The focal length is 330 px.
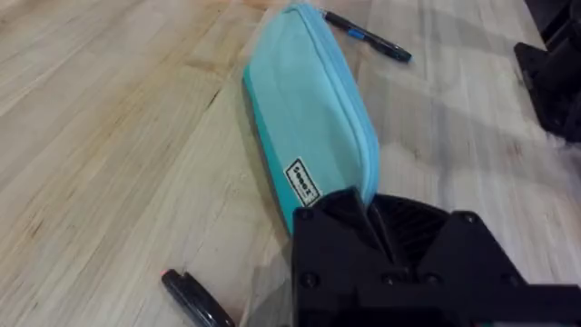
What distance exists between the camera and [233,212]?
0.845ft

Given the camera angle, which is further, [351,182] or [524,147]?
[524,147]

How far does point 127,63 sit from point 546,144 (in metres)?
0.483

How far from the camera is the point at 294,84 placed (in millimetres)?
251

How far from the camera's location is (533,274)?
284 millimetres

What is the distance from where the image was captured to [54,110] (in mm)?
276

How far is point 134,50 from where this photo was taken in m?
0.339

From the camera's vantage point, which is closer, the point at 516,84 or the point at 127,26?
the point at 127,26

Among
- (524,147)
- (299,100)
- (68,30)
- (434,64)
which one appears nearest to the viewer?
(299,100)

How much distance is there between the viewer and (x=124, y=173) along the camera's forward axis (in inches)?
10.10

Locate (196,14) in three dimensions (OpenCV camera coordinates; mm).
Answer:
(-110, -182, 397)

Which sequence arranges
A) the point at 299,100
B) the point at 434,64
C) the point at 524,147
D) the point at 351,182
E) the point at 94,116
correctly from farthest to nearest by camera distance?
1. the point at 434,64
2. the point at 524,147
3. the point at 94,116
4. the point at 299,100
5. the point at 351,182

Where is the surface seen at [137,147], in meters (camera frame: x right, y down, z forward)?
(-0.124, -0.016, 0.273)

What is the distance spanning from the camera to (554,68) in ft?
1.469

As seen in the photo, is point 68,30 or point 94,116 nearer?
point 94,116

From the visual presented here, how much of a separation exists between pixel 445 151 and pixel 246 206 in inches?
8.88

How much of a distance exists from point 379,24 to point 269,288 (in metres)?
0.412

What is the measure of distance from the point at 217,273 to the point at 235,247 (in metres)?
0.023

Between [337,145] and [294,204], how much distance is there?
2.07 inches

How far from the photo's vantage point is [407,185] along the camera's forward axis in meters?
0.313

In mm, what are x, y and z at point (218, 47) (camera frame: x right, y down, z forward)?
(-78, -133, 370)

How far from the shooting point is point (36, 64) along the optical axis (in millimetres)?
300

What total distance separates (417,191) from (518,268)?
10.4 centimetres
